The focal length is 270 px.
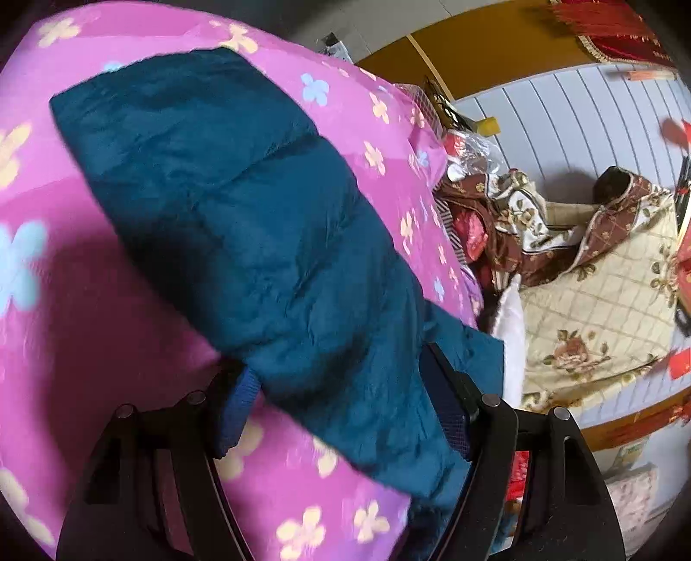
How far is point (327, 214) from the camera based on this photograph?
151 millimetres

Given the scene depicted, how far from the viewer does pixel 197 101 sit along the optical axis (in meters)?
0.092

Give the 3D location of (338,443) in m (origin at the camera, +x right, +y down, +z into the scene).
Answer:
(-0.002, 0.095, 0.137)

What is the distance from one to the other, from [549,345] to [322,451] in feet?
3.371

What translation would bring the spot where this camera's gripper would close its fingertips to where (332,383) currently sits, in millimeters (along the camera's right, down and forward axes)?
(-5, 20, 7)

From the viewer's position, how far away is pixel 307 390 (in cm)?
12.8

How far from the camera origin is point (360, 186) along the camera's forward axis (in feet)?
0.774

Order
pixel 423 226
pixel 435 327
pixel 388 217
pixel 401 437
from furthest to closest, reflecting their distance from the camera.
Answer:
pixel 423 226 > pixel 388 217 > pixel 435 327 > pixel 401 437

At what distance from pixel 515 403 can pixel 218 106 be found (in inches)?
34.38

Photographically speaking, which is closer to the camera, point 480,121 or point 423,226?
point 423,226

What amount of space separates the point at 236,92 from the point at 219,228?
0.267ft

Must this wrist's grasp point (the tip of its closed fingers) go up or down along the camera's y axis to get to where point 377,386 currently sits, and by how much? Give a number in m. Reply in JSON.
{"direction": "down", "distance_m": 0.031}

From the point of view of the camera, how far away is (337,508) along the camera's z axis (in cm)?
12.9

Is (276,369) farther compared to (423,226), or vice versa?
(423,226)

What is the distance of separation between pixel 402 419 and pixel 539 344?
0.953 m

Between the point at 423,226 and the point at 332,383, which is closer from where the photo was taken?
the point at 332,383

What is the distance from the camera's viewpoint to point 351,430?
0.140 m

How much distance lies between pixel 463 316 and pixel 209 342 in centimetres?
46.1

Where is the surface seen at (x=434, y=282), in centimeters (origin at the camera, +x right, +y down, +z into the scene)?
(13.1, 0.0, 36.2)

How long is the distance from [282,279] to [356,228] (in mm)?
74

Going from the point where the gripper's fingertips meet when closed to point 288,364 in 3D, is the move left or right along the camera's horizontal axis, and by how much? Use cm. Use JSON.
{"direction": "left", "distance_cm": 2.5}

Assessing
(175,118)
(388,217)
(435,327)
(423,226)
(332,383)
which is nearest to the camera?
(175,118)

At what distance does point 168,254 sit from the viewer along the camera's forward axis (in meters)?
0.087

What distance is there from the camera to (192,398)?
0.073 meters

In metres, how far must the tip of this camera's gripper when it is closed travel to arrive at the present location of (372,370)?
0.040

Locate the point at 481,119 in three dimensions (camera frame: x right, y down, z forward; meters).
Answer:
(0.486, -0.570, 0.711)

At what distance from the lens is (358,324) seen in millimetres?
159
